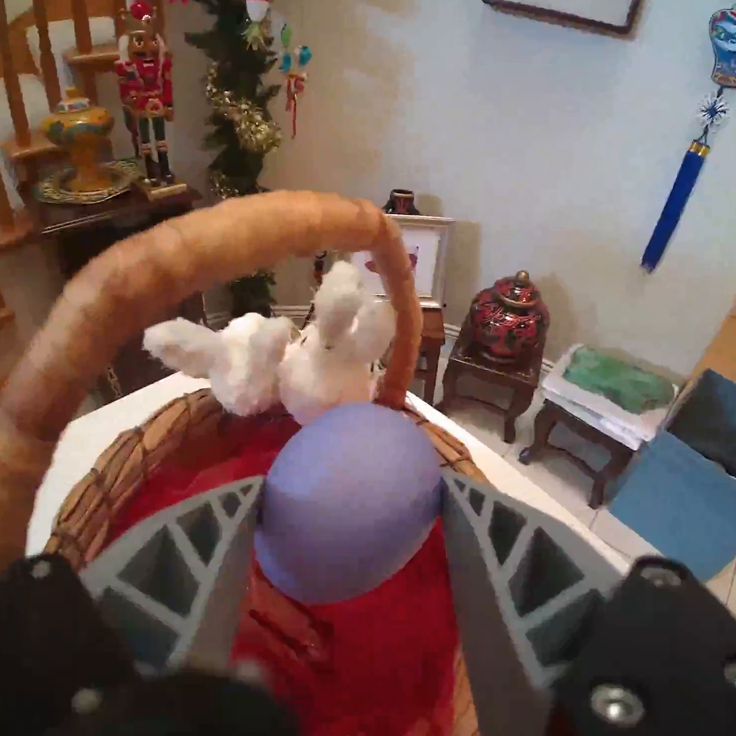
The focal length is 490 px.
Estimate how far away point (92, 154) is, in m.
0.983
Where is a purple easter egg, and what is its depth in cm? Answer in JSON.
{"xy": [351, 505], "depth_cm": 10.2}
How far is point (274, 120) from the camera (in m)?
1.193
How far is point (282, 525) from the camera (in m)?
0.107
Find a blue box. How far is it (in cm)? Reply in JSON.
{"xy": [714, 478], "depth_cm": 99.8}
